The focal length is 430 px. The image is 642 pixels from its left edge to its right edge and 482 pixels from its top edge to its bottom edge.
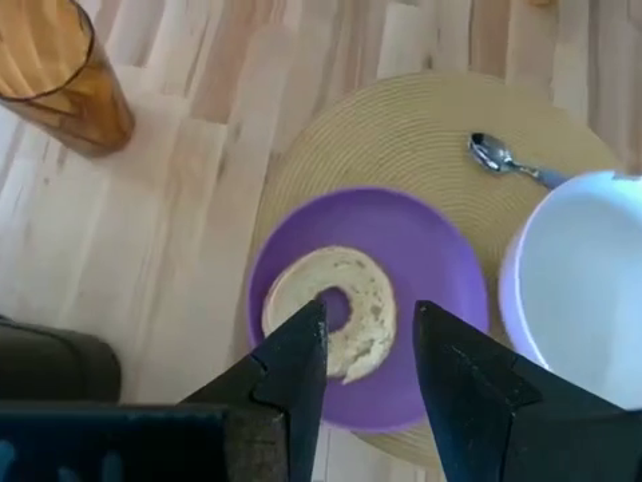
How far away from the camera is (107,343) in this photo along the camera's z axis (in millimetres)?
359

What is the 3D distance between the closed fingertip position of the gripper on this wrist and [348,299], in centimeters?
24.5

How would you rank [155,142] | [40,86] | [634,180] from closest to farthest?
[634,180], [40,86], [155,142]

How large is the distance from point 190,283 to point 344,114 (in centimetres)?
21.2

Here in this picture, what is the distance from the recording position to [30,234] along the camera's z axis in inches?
14.93

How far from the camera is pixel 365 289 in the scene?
35.0cm

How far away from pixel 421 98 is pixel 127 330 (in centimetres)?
34.3

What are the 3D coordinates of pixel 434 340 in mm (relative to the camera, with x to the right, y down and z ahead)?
(23, 20, 86)

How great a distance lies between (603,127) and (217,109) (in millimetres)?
389

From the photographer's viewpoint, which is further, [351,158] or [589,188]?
[351,158]

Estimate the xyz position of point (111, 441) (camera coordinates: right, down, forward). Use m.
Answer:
(-0.017, 0.017, 0.036)

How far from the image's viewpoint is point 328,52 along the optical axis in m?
0.438

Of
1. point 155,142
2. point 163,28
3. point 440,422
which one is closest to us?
point 440,422

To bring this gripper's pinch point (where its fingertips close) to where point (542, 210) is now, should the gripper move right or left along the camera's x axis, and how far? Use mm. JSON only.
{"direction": "right", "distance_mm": 151}

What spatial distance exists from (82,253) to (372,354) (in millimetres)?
260

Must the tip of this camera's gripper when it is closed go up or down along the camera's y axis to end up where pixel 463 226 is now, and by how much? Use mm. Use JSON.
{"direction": "up", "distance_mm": 33}

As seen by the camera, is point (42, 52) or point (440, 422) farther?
point (42, 52)

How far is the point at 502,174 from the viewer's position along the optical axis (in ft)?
1.345

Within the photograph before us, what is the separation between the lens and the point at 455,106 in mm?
426

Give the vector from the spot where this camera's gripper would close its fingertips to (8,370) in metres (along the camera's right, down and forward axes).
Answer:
(-0.185, 0.051, 0.132)

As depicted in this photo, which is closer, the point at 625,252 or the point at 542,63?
the point at 625,252

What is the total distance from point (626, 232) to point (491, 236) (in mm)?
108

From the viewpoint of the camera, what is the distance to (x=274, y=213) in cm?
39.2

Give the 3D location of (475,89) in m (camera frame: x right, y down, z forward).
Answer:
(0.156, -0.153, 0.432)

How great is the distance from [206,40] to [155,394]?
0.333m

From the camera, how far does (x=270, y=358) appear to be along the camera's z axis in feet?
0.239

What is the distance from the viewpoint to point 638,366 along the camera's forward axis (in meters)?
0.331
